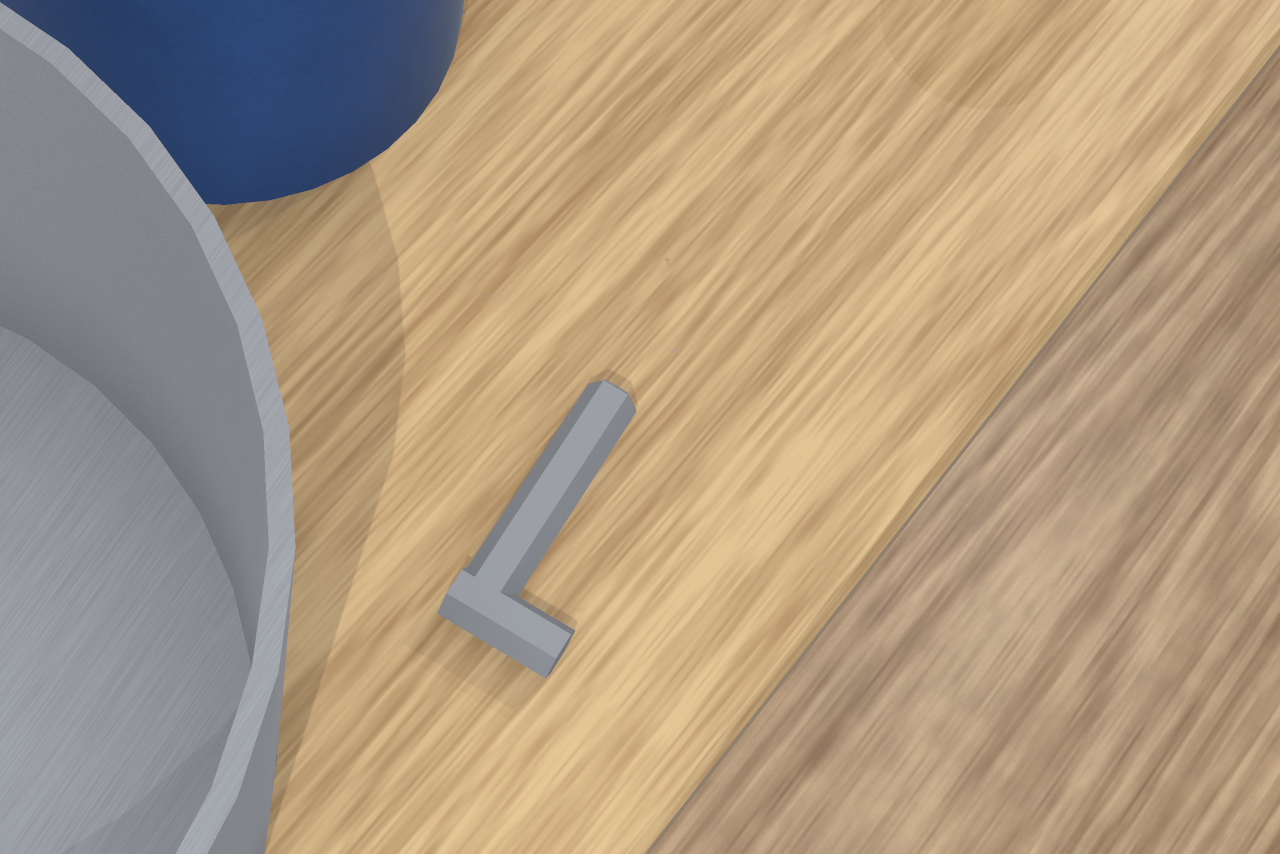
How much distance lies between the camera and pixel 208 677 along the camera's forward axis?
1.101 feet

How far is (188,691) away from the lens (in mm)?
334

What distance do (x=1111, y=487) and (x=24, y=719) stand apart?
3.766 feet

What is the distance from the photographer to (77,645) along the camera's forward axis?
335mm

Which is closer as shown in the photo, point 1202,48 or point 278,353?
point 278,353

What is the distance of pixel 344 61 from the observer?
346 millimetres

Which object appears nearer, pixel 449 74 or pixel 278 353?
pixel 278 353

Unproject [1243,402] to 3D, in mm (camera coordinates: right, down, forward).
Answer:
(398, -16, 1447)

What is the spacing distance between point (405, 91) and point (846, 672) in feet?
3.263

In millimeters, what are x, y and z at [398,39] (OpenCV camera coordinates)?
(-39, -62, 352)

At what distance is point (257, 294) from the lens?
367 mm

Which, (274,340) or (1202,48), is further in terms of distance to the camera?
(1202,48)

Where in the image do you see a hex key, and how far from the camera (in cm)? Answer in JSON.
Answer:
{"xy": [533, 533], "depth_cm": 34.9}

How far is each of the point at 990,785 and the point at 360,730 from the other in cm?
102.0

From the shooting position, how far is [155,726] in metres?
0.331

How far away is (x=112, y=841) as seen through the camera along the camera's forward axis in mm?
324

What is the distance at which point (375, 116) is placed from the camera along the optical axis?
1.208ft
